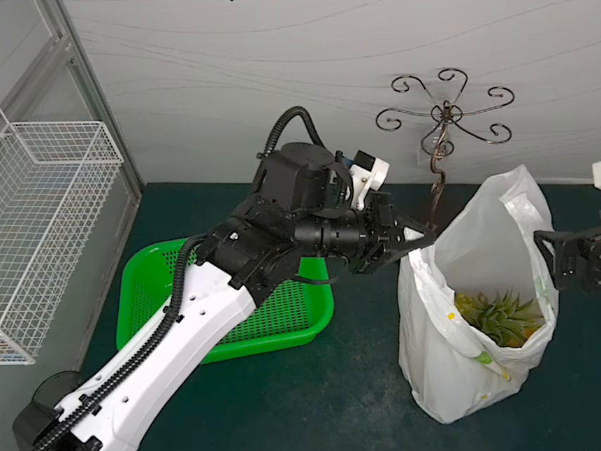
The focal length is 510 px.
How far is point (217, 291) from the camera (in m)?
0.475
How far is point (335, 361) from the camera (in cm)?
94.8
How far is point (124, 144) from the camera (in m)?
1.152
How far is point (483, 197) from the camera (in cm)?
80.1
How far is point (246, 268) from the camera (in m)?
0.487
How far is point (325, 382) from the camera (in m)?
0.925
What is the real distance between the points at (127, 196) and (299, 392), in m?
0.682
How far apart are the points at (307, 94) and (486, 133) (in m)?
0.396
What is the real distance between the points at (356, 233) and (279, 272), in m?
0.113
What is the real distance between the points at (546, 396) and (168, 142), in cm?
93.7
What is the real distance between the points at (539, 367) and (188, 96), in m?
0.863
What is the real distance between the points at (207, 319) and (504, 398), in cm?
57.8
